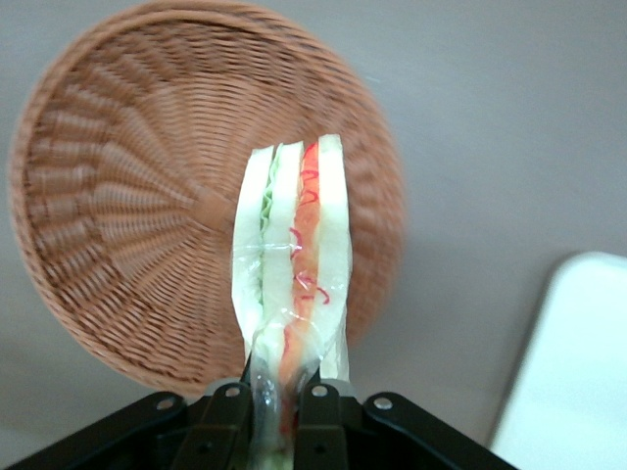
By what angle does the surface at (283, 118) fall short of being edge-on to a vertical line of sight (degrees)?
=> 87
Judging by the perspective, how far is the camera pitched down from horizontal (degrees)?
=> 79
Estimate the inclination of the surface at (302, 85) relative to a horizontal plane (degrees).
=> 66
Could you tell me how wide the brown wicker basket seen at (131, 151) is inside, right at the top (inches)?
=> 10.6
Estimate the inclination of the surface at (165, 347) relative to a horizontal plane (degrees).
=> 52
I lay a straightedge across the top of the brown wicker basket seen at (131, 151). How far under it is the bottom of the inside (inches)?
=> 1.8
